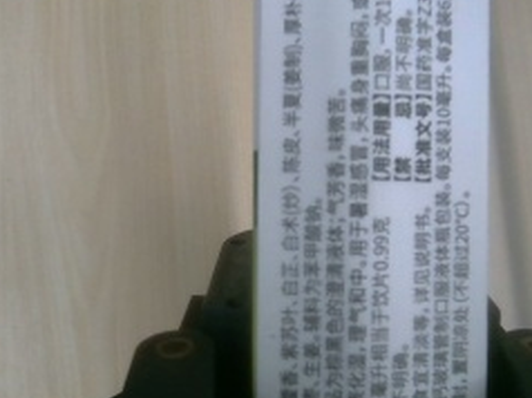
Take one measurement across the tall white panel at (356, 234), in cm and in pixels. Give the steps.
Physical span ≈ 3.3 cm
Endpoints: (255, 234), (488, 234)
Apparent span = 488 - 255 = 233 px
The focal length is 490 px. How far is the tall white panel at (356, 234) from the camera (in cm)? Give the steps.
Depth = focal length * physical span / apparent span = 490 * 3.3 / 233 = 6.9 cm
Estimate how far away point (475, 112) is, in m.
0.068
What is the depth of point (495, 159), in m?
0.286
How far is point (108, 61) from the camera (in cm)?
27.3
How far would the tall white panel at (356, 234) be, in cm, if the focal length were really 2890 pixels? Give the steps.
Depth = focal length * physical span / apparent span = 2890 * 3.3 / 233 = 40.9 cm
